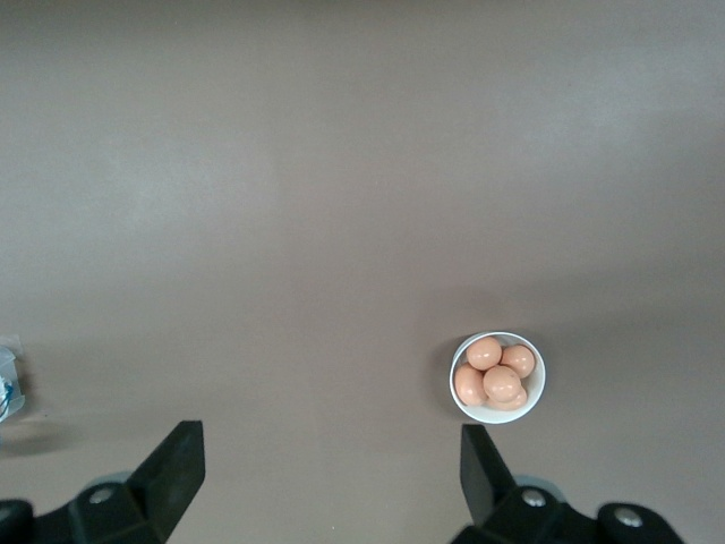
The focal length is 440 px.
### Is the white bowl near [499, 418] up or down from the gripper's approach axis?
down

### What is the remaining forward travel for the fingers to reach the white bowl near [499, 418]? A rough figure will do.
~36 centimeters

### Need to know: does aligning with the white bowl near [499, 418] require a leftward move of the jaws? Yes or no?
no

